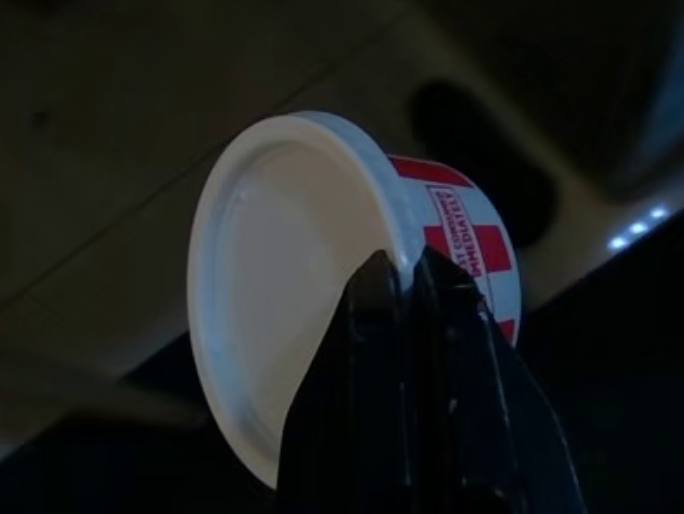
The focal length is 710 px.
Which is the more faraway one, the white cup at (322, 263) or the surface at (475, 331)?
white cup at (322, 263)

Which is the more faraway one, the surface at (222, 340) or the surface at (412, 398)?
surface at (222, 340)

Which is the more faraway one, the surface at (340, 186) or the surface at (613, 272)?
surface at (613, 272)

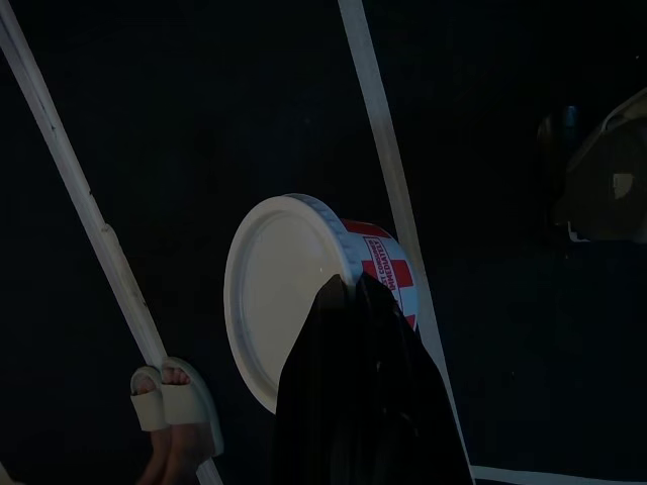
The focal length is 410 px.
Which is the more faraway one, the surface at (209, 409) or the round white tub at (283, 293)?
surface at (209, 409)

Which is the more faraway one, the surface at (320, 126) or the surface at (266, 328)?
surface at (320, 126)

Which is the more faraway one, the surface at (287, 205) or the surface at (309, 121)?
surface at (309, 121)

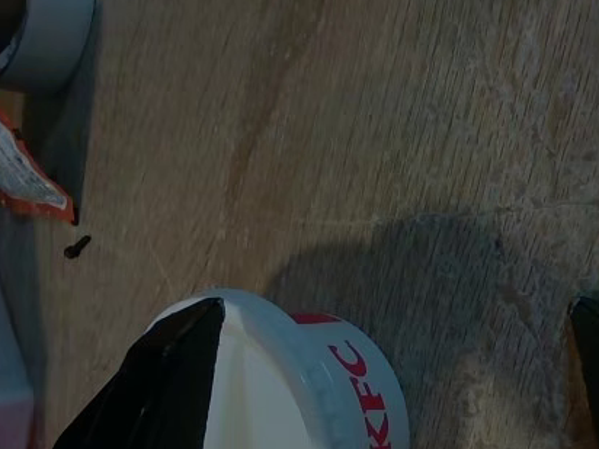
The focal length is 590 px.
Which is the more faraway one, the surface at (483, 442) or the surface at (358, 85)?
surface at (358, 85)

Which is the more faraway one, the surface at (319, 291) or the surface at (559, 164)?
surface at (319, 291)

Which is the more faraway one, the surface at (128, 205) or the surface at (12, 191)?
surface at (12, 191)

